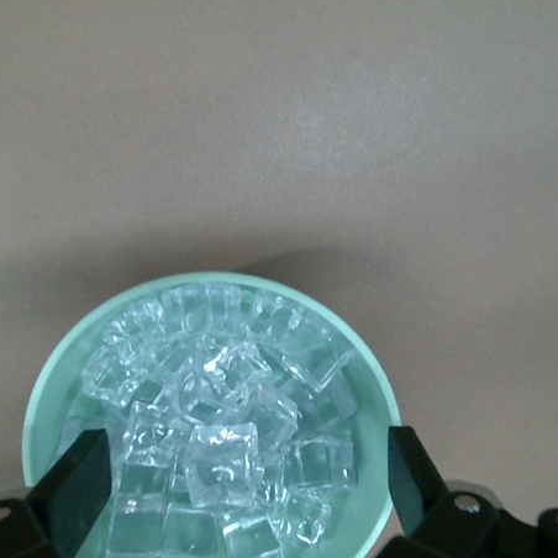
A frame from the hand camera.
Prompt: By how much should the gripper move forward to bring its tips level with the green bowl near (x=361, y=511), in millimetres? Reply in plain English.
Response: The forward distance from the fingertips along the approach axis to the green bowl near (x=361, y=511) is 15 mm.

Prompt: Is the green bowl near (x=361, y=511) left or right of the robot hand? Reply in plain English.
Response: Relative to my fingers, the green bowl near (x=361, y=511) is on my right.

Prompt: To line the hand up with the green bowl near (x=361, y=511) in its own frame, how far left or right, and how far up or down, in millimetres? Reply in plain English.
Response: To center the green bowl near (x=361, y=511) on the tool axis, the gripper moves 42 mm to the right and 38 mm down.

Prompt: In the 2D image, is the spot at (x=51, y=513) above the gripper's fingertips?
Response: No.

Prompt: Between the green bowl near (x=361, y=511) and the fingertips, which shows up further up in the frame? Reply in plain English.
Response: In the frame, the fingertips appear further up.

